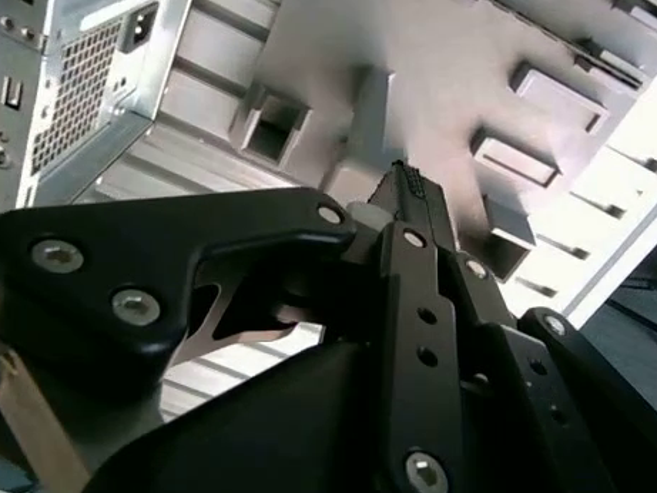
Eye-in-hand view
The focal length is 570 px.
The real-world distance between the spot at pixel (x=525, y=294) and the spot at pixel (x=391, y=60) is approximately 20.8 centimetres.
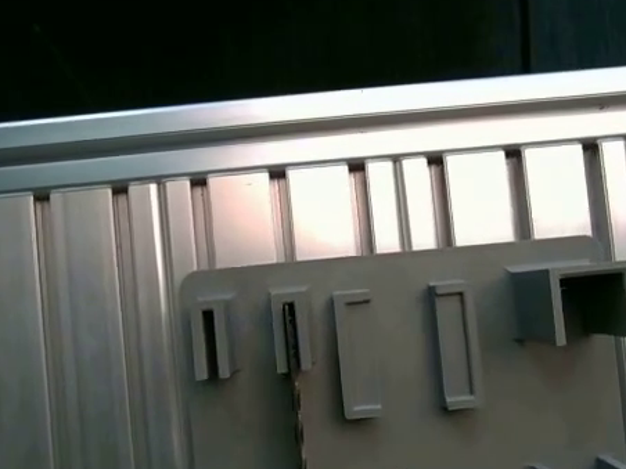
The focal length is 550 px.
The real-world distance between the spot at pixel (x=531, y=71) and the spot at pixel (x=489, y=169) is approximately 98.7 centimetres.
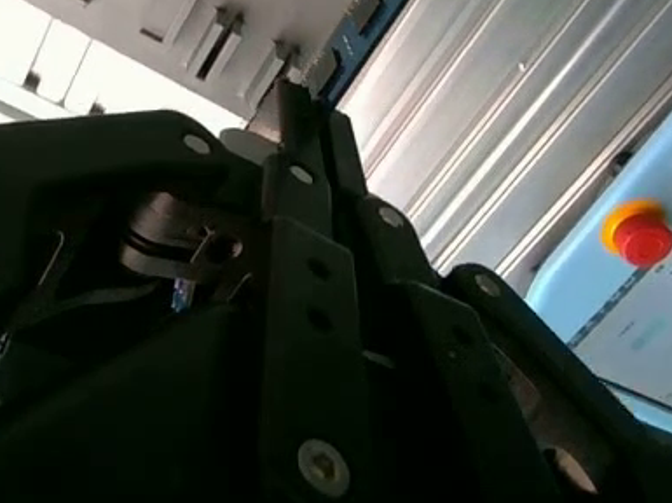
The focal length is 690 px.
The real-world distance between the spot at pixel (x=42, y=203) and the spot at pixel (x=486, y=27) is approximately 33.4 centimetres.
